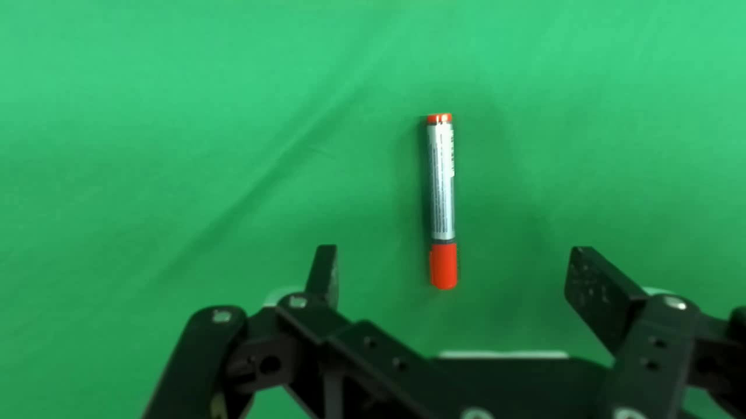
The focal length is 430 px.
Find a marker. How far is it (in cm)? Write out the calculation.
Position in the image: (444, 271)
Edges: (439, 113), (444, 288)
Span in the image = √((444 − 439)² + (288 − 113)²) = 175 px
Real span ≈ 12.6 cm
Depth = focal length × real span / span in the image = 430 × 12.6 / 175 = 31.0 cm
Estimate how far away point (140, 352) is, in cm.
31.9
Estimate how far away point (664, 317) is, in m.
0.11
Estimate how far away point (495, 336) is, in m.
0.34
